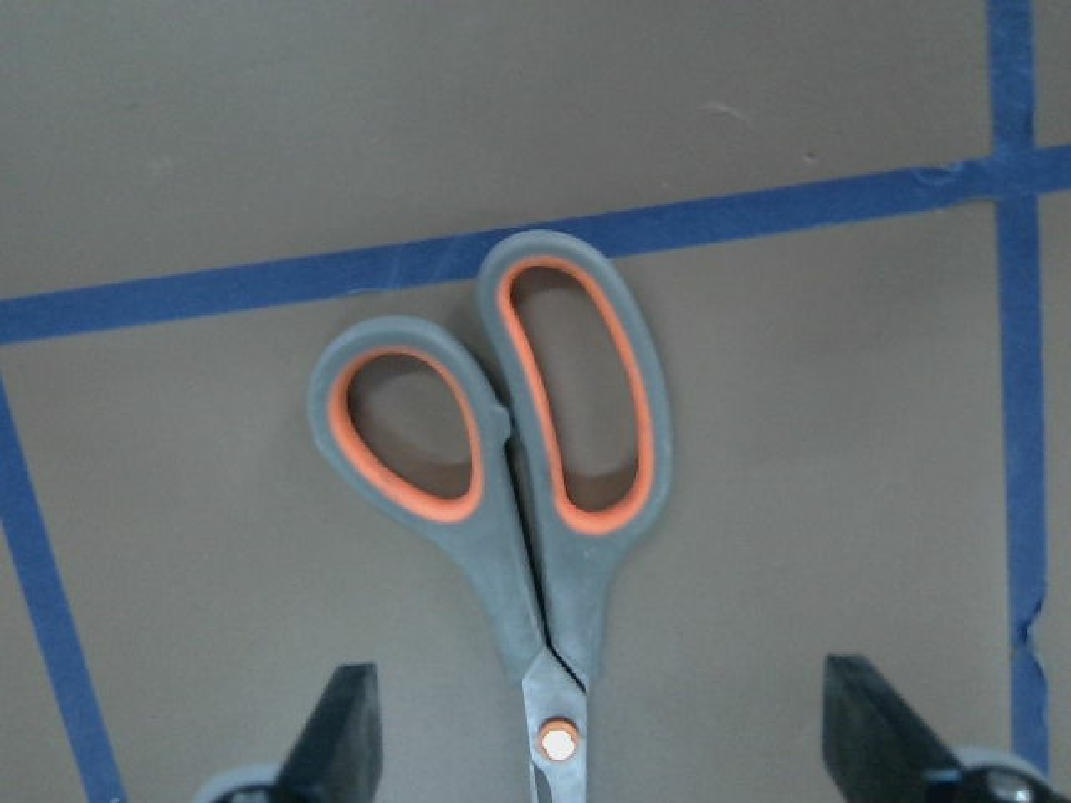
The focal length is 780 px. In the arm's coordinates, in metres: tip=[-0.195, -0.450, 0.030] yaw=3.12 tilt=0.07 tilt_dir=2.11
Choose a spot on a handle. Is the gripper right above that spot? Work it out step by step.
Handle: pixel (581, 544)
Spot straight below the gripper: (586, 634)
Error right in the image ≈ -0.001 m
Error up in the image ≈ 0.023 m
Image right, in the arm's axes = (cos(yaw), sin(yaw)) = (cos(3.12), sin(3.12)) = (-1.000, 0.022)
Image up, in the arm's axes = (-sin(yaw), cos(yaw)) = (-0.022, -1.000)
Move = error right × image right + error up × image up = -0.001 × (-1.000, 0.022) + 0.023 × (-0.022, -1.000) = (0.000, -0.023) m
Target = tip + move = (-0.195, -0.450) + (0.000, -0.023) = (-0.195, -0.473) m
Distance to move = √(0.000² + (-0.023)²) = 0.023 m
Lined up (within 0.02 m)? 0.023 ≥ 0.02, so no
